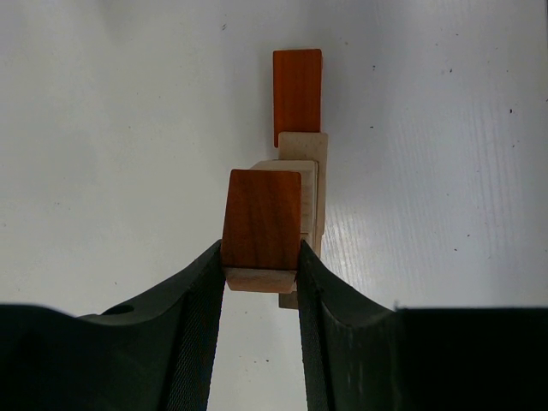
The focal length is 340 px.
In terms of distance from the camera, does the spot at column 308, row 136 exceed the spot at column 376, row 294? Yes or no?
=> No.
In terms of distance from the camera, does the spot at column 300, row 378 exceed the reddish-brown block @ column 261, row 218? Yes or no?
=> Yes.
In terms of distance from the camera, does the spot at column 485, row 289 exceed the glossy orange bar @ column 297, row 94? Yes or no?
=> Yes.
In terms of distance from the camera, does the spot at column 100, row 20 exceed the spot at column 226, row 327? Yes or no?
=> No.
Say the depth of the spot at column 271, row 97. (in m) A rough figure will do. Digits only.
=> 0.24
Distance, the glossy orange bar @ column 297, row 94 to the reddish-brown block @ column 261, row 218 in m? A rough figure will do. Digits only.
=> 0.11
